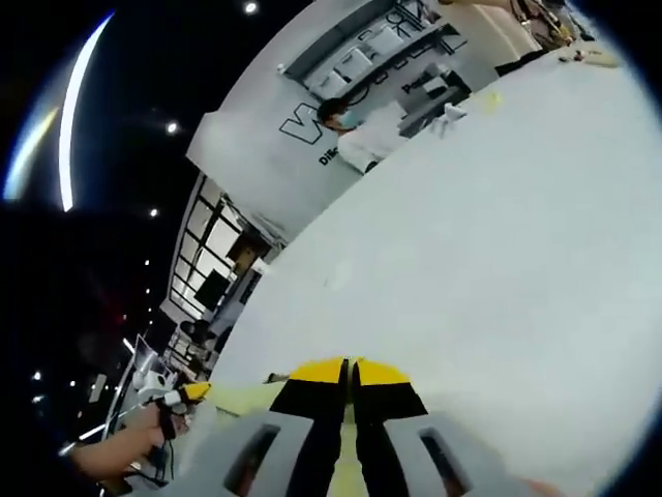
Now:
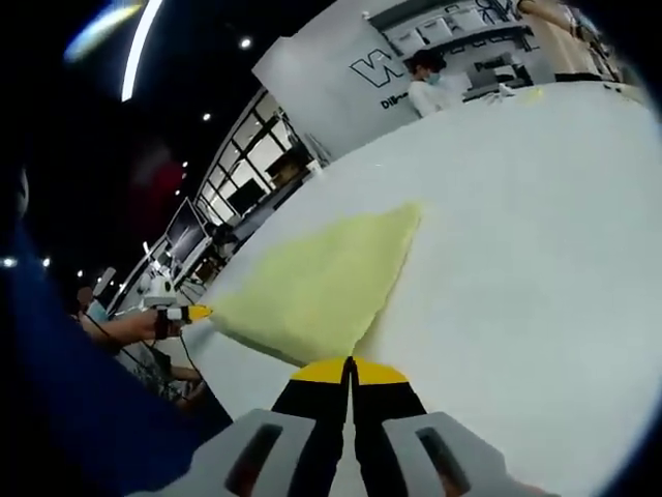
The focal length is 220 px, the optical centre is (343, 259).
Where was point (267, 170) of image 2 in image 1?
[227, 255]
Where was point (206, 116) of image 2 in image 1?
[153, 212]
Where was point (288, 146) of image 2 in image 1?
[240, 228]
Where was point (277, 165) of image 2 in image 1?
[234, 251]
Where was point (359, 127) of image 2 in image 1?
[304, 192]
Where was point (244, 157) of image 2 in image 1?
[203, 246]
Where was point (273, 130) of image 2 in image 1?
[223, 214]
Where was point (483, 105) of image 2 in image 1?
[435, 136]
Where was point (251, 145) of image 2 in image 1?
[207, 232]
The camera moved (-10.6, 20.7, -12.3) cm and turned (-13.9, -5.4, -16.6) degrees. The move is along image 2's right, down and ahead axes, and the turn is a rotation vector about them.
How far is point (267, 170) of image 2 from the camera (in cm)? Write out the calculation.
Same point in image 1: (227, 255)
Lens distortion: too large to triangulate
Depth ≈ 395.0 cm
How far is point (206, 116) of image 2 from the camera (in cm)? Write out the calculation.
Same point in image 1: (153, 212)
Lens distortion: too large to triangulate
Depth ≈ 255.1 cm
